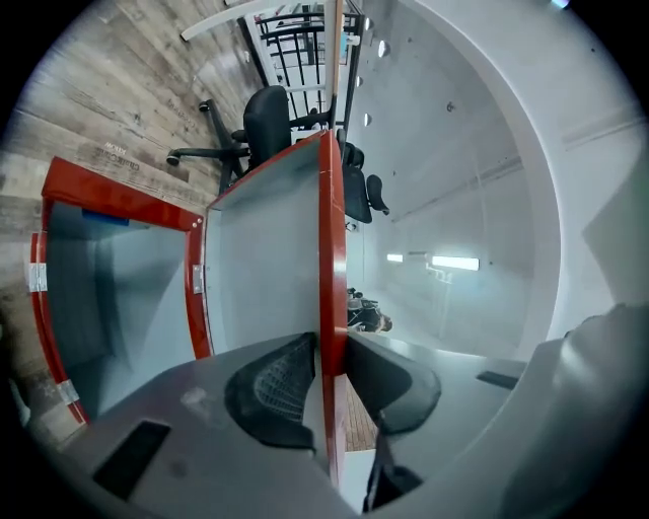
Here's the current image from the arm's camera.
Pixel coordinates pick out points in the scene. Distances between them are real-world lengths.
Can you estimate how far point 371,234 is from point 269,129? Approx. 620cm.
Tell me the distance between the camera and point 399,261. Approx. 460cm.
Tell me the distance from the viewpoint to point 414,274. Approx. 423cm.
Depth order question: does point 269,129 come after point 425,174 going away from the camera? No.
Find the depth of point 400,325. Approx. 317cm.
